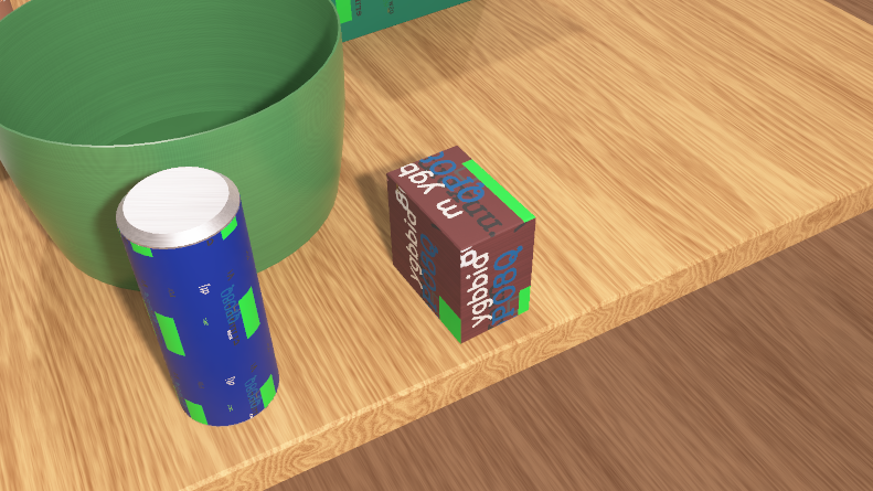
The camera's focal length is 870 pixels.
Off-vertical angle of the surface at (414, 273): 0°
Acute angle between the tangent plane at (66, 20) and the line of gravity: 2°
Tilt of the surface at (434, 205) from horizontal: 0°
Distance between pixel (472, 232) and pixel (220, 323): 5.3 inches
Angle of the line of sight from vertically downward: 47°
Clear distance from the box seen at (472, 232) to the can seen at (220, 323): 3.7 inches
